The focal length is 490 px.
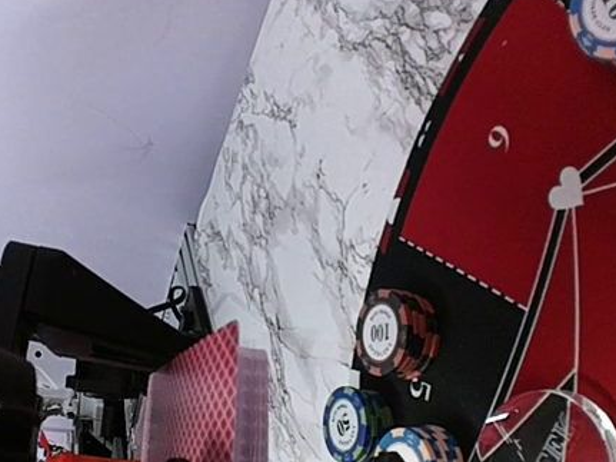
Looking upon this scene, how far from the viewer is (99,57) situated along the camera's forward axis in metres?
0.52

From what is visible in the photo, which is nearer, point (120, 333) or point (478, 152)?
point (120, 333)

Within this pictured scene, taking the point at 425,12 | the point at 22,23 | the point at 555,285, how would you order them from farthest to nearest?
the point at 22,23 → the point at 425,12 → the point at 555,285

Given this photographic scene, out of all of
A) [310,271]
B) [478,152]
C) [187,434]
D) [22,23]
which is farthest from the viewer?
[22,23]

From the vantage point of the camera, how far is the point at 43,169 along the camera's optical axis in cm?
57.2

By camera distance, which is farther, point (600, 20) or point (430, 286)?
point (430, 286)

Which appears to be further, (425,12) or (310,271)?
(310,271)

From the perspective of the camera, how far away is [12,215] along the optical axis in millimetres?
591

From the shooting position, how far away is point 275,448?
337mm

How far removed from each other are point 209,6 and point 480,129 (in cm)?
42.6

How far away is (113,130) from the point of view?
1.885ft

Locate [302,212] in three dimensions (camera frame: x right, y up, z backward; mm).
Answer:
(-4, 13, -358)

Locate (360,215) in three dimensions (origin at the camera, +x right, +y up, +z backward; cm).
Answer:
(3.1, 0.9, -28.9)

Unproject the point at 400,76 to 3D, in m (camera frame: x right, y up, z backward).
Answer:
(0.054, 0.088, -0.270)

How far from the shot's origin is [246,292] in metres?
0.43

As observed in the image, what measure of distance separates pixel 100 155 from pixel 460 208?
0.51 m

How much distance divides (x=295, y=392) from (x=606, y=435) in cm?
22.6

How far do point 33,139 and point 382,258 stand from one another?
1.629 ft

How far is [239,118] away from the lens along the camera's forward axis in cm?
53.1

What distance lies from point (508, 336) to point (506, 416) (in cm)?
3.1

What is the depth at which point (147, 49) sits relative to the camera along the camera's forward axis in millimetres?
531

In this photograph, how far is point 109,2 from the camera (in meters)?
0.49

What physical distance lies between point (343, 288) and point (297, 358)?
70 mm
